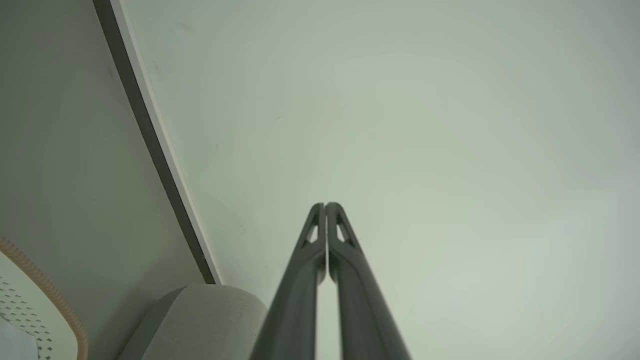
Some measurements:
Operator: In the actual world, the seat at (200, 320) is how far from the surface at (246, 260)? Don't use digits.
Robot: Thirty-one centimetres.
Operator: how far the surface at (89, 155) from the surface at (447, 231)
Don't use digits.
Robot: Ninety-eight centimetres.
Operator: Could you estimate how far the seat at (200, 320) is from the camera? Don't use digits.
Robot: Fifty-nine centimetres.
Operator: What's the z-distance of the surface at (447, 231) from the camera? Don't use digits.
Robot: Seventy-nine centimetres.
Operator: Looking at this photo, would you say the surface at (246, 260) is nearer to the camera than the surface at (362, 102)? Write 1 for yes and 0 for no.
Robot: 0
Operator: please estimate depth for the surface at (566, 89)
Don't use digits.
Robot: Fifty-five centimetres.
Operator: depth of the surface at (89, 155)
Don't use digits.
Robot: Fifty centimetres.
Operator: How far is the surface at (206, 40) from me, looking through this camera? Don't use digits.
Robot: Fifty-three centimetres.
